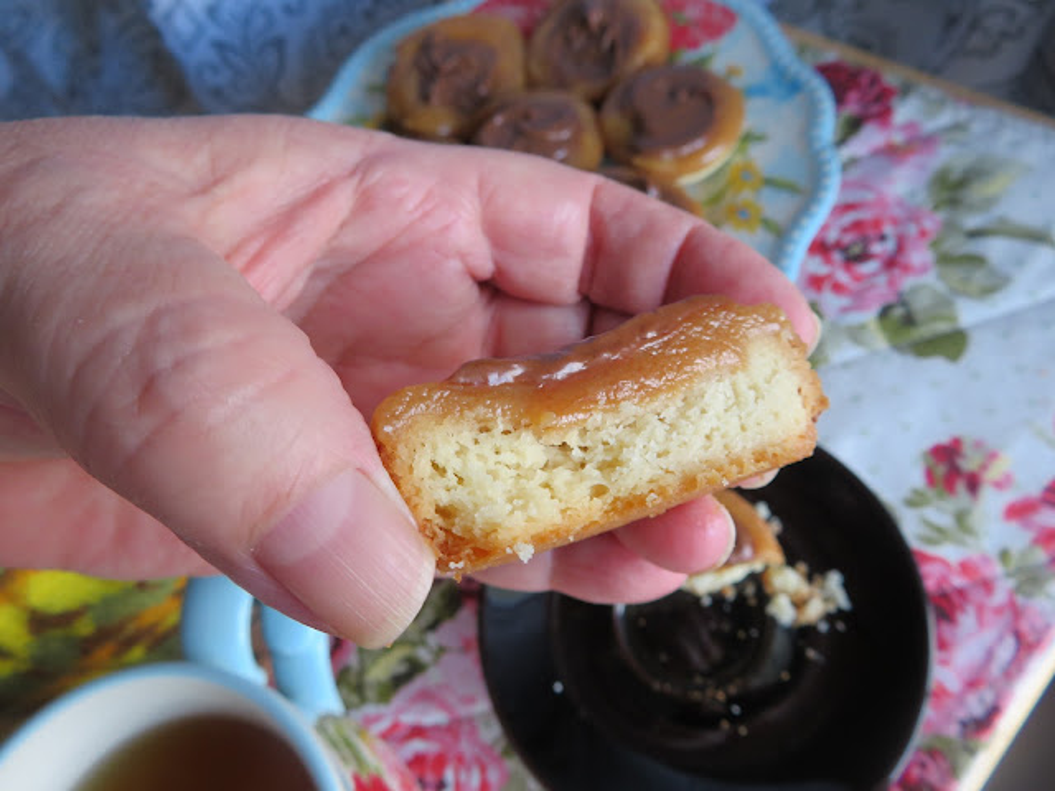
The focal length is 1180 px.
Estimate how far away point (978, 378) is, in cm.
39.5
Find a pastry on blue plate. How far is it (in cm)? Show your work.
Position in the image: (673, 122)
Edges: (600, 122), (742, 121)
Size in the image = sqrt((742 - 600)^2 + (122 - 121)^2) = 142 px
Actual size: about 5.5 cm
Distance from the camera = focal length * actual size / size in the image = 1180 * 5.5 / 142 = 45.7 cm
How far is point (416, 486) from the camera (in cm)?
24.1
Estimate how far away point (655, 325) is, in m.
0.259
